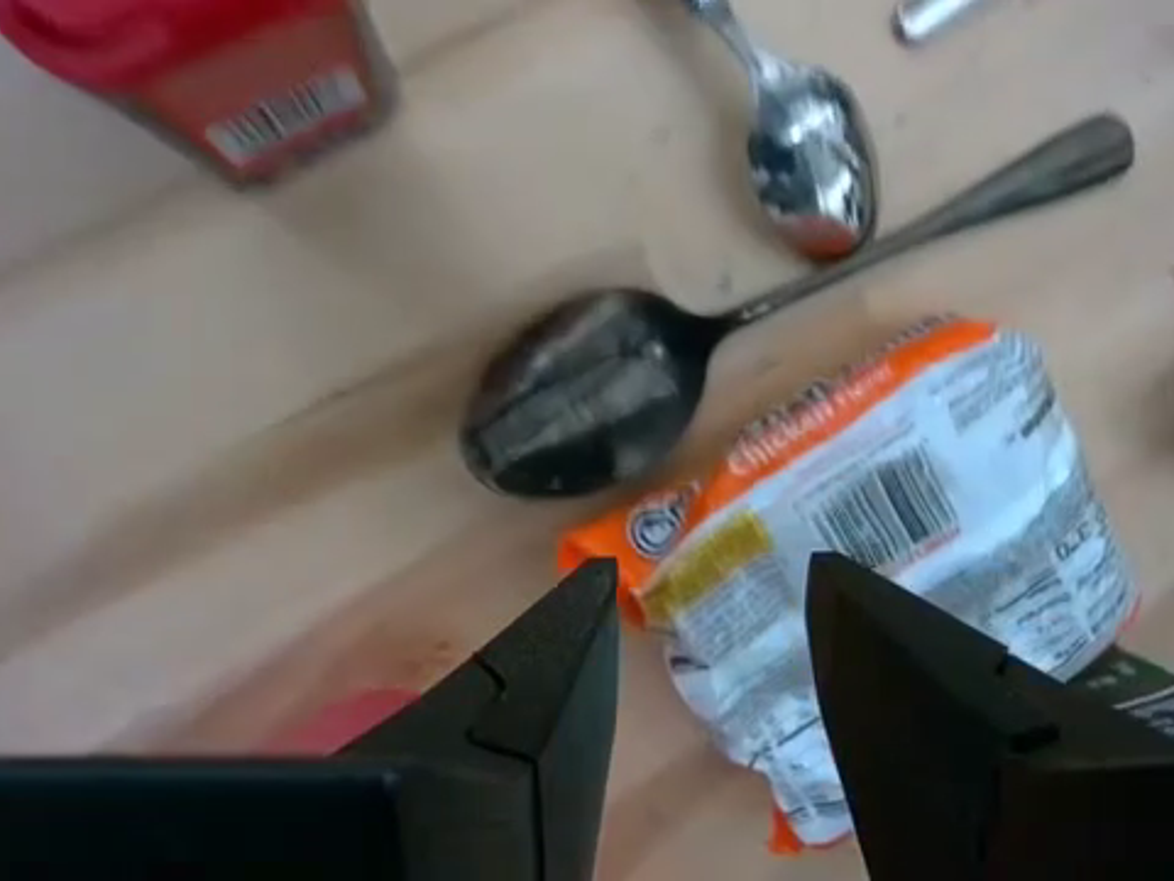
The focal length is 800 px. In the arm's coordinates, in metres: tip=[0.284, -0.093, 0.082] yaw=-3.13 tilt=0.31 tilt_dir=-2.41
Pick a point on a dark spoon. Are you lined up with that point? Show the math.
Dark spoon: pixel (588, 402)
Going straight down, the gripper lands at: (610, 483)
Error right in the picture ~ -0.007 m
Error up in the picture ~ 0.020 m
Picture right, in the arm's axes = (cos(yaw), sin(yaw)) = (cos(-3.13), sin(-3.13)) = (-1.000, -0.012)
Picture up, in the arm's axes = (-sin(yaw), cos(yaw)) = (0.012, -1.000)
Move = error right * picture right + error up * picture up = -0.007 * (-1.000, -0.012) + 0.020 * (0.012, -1.000) = (0.007, -0.020) m
Goal = tip + move = (0.284, -0.093) + (0.007, -0.020) = (0.291, -0.113) m
Length of the move = sqrt(0.007**2 + (-0.020)**2) = 0.021 m
Lined up (within 0.02 m)? 0.021 >= 0.02, so no
